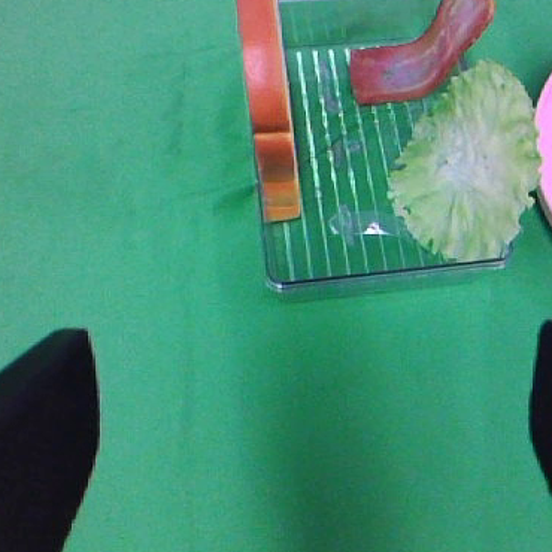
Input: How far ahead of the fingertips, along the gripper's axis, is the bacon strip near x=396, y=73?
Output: around 14.8 inches
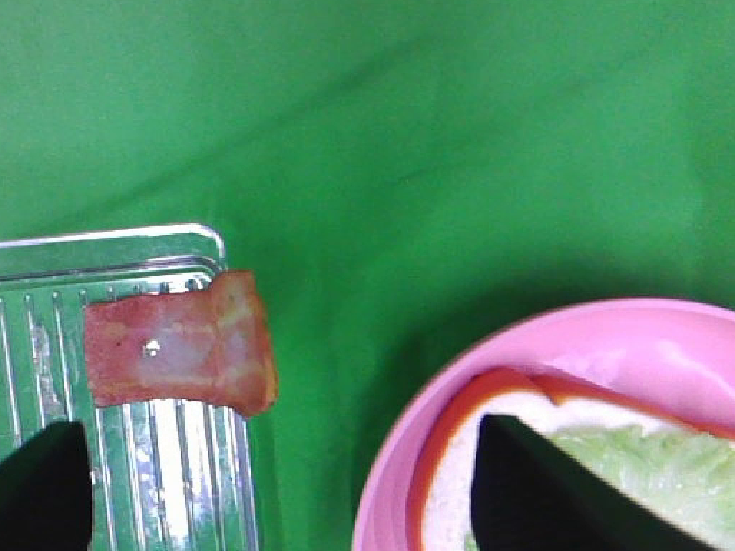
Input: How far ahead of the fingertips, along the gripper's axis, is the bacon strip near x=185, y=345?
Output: around 6.1 inches
